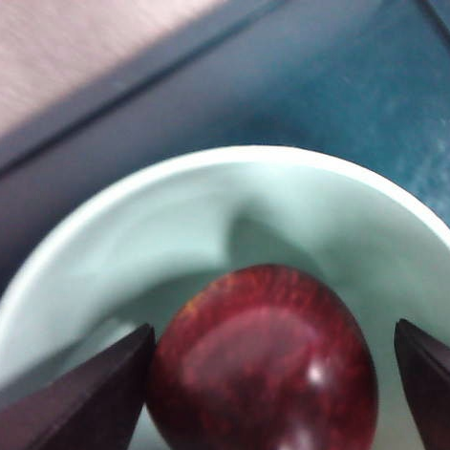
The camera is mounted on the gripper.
In the wrist cam, what up/down offset separates the end effector's pointing axis from the bowl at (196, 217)?
A. up by 2.7 cm
B. down by 2.7 cm
Answer: A. up by 2.7 cm
Forward distance along the gripper's pointing direction, fingertips to the bowl?
Answer: 2.3 cm
Tell me the sideways offset of the apple relative to the end effector.
Answer: left by 0.4 cm
left or right to line up w/ the bowl?
A. left
B. right
Answer: A. left
